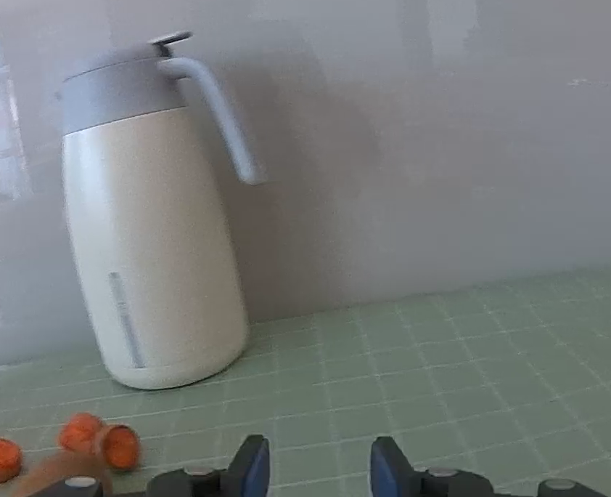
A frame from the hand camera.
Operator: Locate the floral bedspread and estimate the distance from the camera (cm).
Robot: No floral bedspread in view, so I can't say.
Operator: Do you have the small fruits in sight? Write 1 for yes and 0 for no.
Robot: 1
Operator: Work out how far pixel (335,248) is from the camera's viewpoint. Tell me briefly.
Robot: From where the picture was taken, pixel (335,248) is about 50.8cm away.
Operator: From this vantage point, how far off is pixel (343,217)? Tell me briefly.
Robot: Pixel (343,217) lies at roughly 50.2cm from the camera.
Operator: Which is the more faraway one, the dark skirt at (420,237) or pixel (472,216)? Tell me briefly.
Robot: I don't see a dark skirt.
